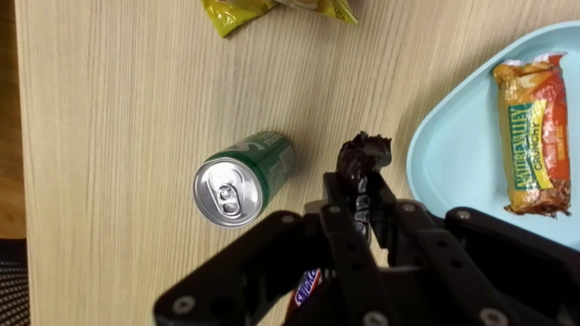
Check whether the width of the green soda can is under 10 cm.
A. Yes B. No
A
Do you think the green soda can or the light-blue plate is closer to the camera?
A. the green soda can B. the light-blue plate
A
